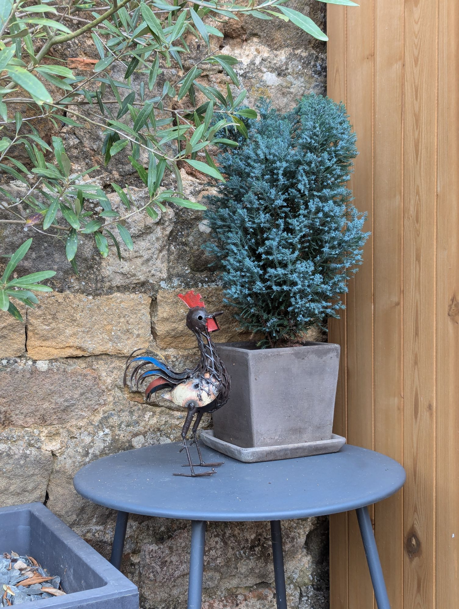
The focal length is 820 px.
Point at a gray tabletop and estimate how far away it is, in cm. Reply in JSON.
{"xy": [239, 484], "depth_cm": 107.2}
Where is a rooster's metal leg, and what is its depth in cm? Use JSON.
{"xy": [186, 448], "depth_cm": 109.5}
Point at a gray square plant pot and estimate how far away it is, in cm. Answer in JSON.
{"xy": [278, 396], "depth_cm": 117.8}
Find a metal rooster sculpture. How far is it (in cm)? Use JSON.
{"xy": [188, 381], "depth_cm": 111.4}
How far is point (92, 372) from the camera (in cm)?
126.5
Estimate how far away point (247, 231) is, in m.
1.208
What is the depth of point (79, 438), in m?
1.251
